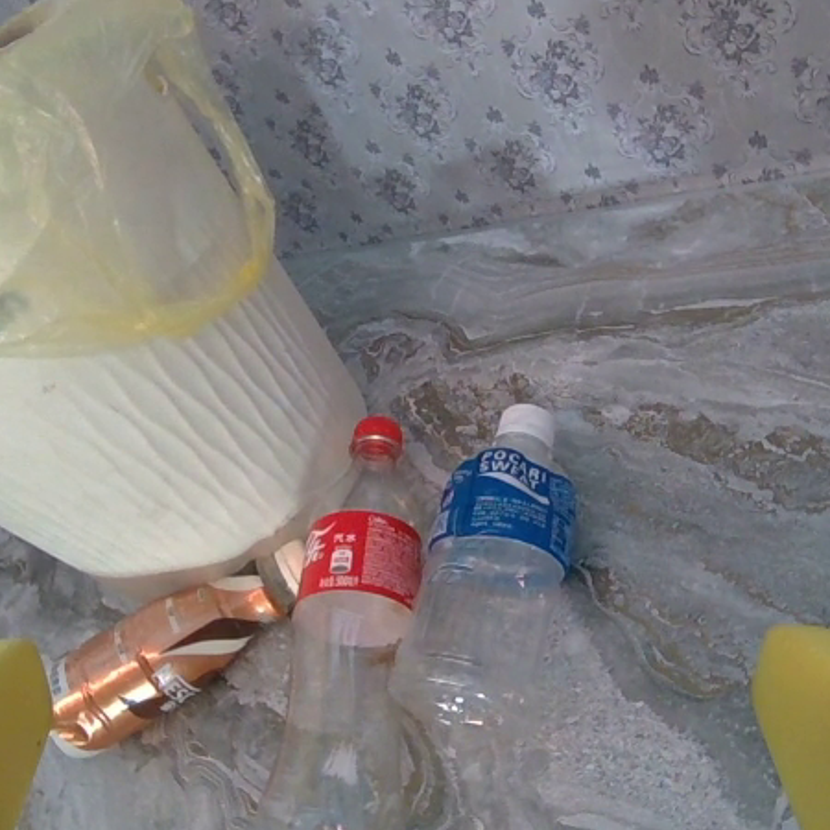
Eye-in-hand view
A ruler laid along the blue-labelled bottle at pixel (504, 532) would read about 16 cm.
Measured across, the blue-labelled bottle at pixel (504, 532) comes to 6 cm.
The picture puts the red-labelled bottle at pixel (336, 782) at a depth of 34 cm.
The blue-labelled bottle at pixel (504, 532) and the red-labelled bottle at pixel (336, 782) are 15 cm apart.
